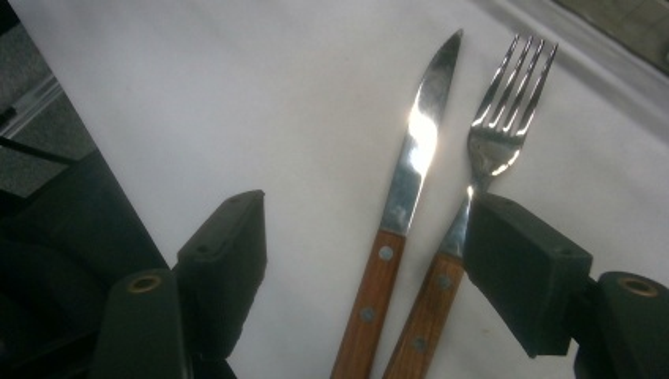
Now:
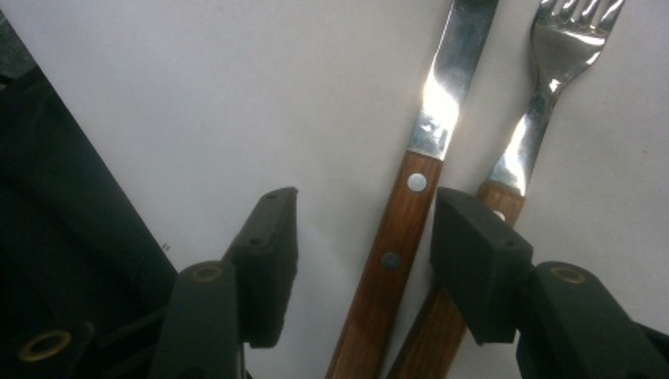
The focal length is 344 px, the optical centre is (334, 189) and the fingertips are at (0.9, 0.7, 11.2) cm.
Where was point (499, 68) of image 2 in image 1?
[446, 165]
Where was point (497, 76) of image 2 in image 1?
[445, 171]
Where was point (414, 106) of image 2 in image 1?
[384, 195]
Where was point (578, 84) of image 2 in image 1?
[504, 177]
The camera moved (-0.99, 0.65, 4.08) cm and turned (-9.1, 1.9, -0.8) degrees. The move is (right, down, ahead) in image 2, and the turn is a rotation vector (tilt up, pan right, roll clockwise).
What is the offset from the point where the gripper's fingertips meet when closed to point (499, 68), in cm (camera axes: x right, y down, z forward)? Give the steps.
Match in image 1: (446, 165)
Lens distortion: small
Without the rotation = (446, 165) rotated by (9.1, -1.9, 0.8) degrees = (437, 111)
Disparity in x = 437 − 499 = -62 px
Pixels from centre = 437 − 334 = 103 px
Depth = (focal length × move right − pixels from centre × move ahead) ÷ disparity = (344 × (-0.99) − 103 × 4.08) ÷ (-62) = (-340.56 − 420.24) ÷ (-62) = -760.8 ÷ (-62) = 12.3 cm
Right of the camera = (x − centre x) × depth ÷ focal length = (499 − 334) × 12.3 ÷ 344 = 5.9 cm
Down from the camera = (y − centre y) × depth ÷ focal length = (68 − 189) × 12.3 ÷ 344 = -4.3 cm
Offset = (right, down, depth) − fingertips = (5.9, -4.3, 12.3) − (0.9, 0.7, 11.2) = (5.0, -5.0, 1.1) cm
Would closing now pinch that exact spot? no
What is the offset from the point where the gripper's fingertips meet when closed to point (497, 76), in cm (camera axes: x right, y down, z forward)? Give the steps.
Match in image 1: (445, 171)
Lens distortion: small
Without the rotation = (445, 171) rotated by (9.1, -1.9, 0.8) degrees = (435, 117)
Disparity in x = 435 − 497 = -62 px
Pixels from centre = 435 − 334 = 101 px
Depth = (focal length × move right − pixels from centre × move ahead) ÷ disparity = (344 × (-0.99) − 101 × 4.08) ÷ (-62) = (-340.56 − 412.08) ÷ (-62) = -752.64 ÷ (-62) = 12.1 cm
Right of the camera = (x − centre x) × depth ÷ focal length = (497 − 334) × 12.1 ÷ 344 = 5.7 cm
Down from the camera = (y − centre y) × depth ÷ focal length = (76 − 189) × 12.1 ÷ 344 = -4.0 cm
Offset = (right, down, depth) − fingertips = (5.7, -4.0, 12.1) − (0.9, 0.7, 11.2) = (4.8, -4.7, 0.9) cm
Would closing now pinch that exact spot? no
